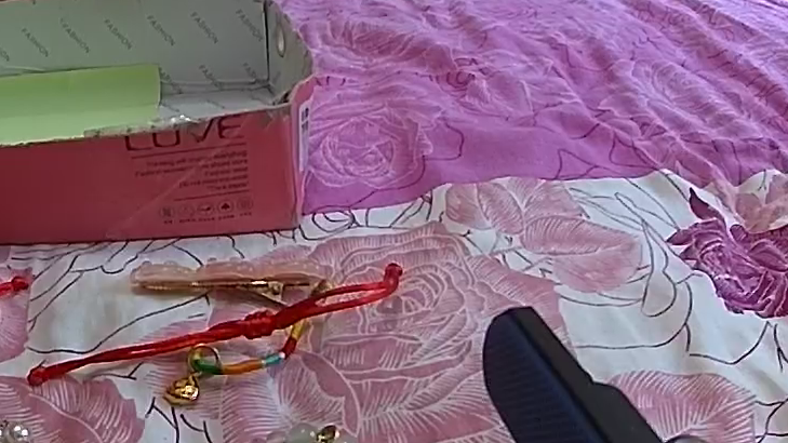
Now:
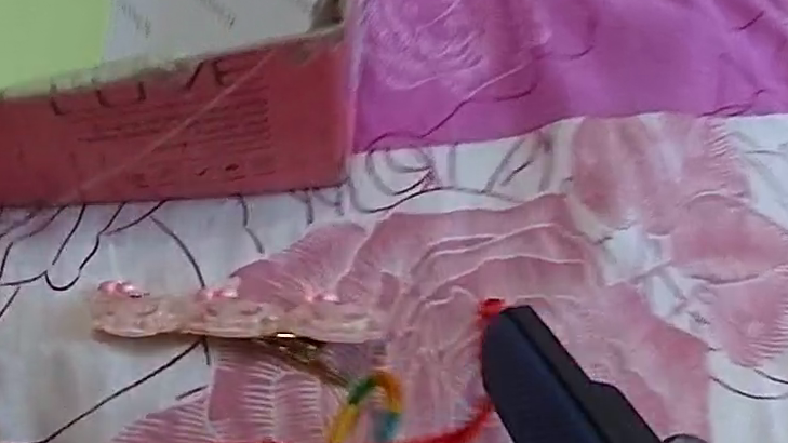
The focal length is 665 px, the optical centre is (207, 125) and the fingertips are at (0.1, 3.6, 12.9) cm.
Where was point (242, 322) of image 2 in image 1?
[231, 281]
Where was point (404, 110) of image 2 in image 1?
[336, 196]
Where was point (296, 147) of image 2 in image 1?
[265, 192]
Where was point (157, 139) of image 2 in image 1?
[182, 176]
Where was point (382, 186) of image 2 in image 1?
[321, 228]
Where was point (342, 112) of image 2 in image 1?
[293, 177]
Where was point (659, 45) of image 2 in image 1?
[510, 148]
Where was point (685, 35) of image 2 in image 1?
[530, 141]
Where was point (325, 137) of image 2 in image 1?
[283, 185]
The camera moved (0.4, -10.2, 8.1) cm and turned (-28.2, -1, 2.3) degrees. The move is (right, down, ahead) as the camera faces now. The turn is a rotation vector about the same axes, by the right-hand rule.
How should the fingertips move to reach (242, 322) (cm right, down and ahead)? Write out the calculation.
Match in image 1: (231, 281)
Lens distortion: small
Without the rotation = (231, 281) rotated by (28.2, 1, -2.3) degrees = (243, -54)
Parallax in y = -54 − 322 = -376 px
Pixels from centre = -54 − 125 = -179 px
Depth = (focal length × move down − pixels from centre × move ahead) / parallax = (665 × (-10.2) − (-179) × 8.1) / (-376) = (-6783 − (-1449.9)) / (-376) = -5333.1 / (-376) = 14.2 cm
Right of the camera = (x − centre x) × depth / focal length = (242 − 207) × 14.2 / 665 = 0.7 cm
Down from the camera = (y − centre y) × depth / focal length = (322 − 125) × 14.2 / 665 = 4.2 cm
From the fingertips = (right, down, depth) − fingertips = (0.7, 4.2, 14.2) − (0.1, 3.6, 12.9) = (0.6, 0.6, 1.3) cm
Between the fingers? maybe
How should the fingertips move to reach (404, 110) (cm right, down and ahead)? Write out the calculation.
Match in image 1: (336, 196)
Lens distortion: small
Without the rotation = (336, 196) rotated by (28.2, 1, -2.3) degrees = (354, -152)
Parallax in y = -152 − 110 = -262 px
Pixels from centre = -152 − 125 = -277 px
Depth = (focal length × move down − pixels from centre × move ahead) / parallax = (665 × (-10.2) − (-277) × 8.1) / (-262) = (-6783 − (-2243.7)) / (-262) = -4539.3 / (-262) = 17.3 cm
Right of the camera ≈ 5.3 cm
Down from the camera ≈ -0.4 cm
From the fingertips = (right, down, depth) − fingertips = (5.3, -0.4, 17.3) − (0.1, 3.6, 12.9) = (5.2, -4.0, 4.4) cm
Between the fingers? no
